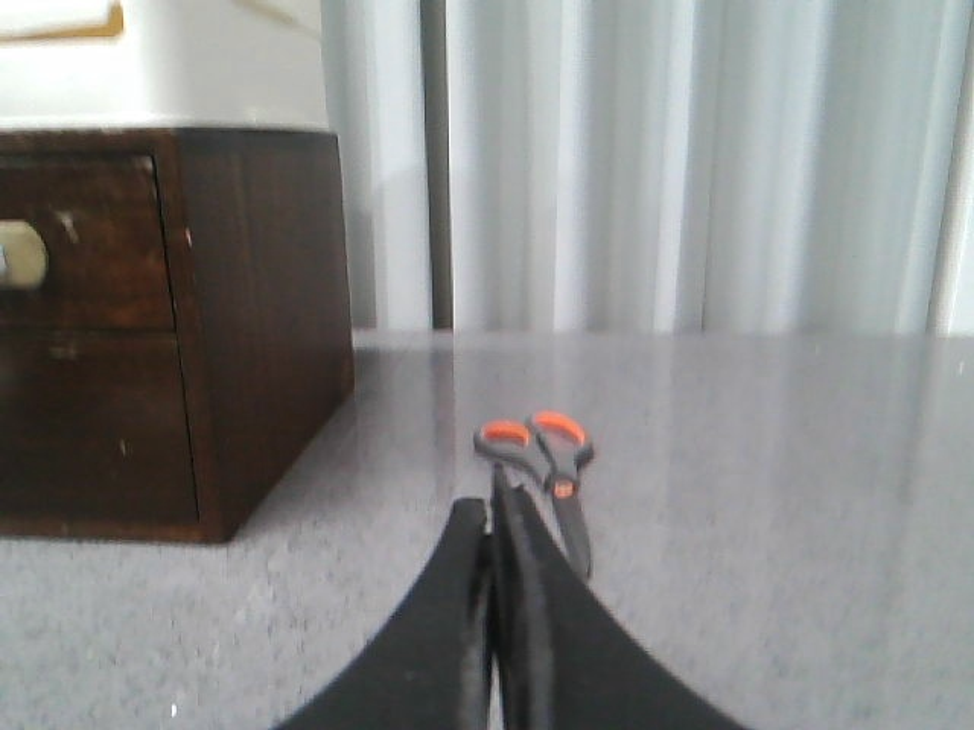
The gripper needs to line up with the gold-framed white handle at (22,244); what side-to-side move does that take? A rough figure will do. -> left: 22 centimetres
Along the approach direction, how far must the gripper still advance to reach the gold-framed white handle at (22,244)? A rough figure will do. -> 25 centimetres
is the scissors at (550,444) on the gripper's right side
Return a boolean. -> true
What forward advance puts the fingertips level with the scissors at (550,444)? A rough figure will do. -> 35 centimetres
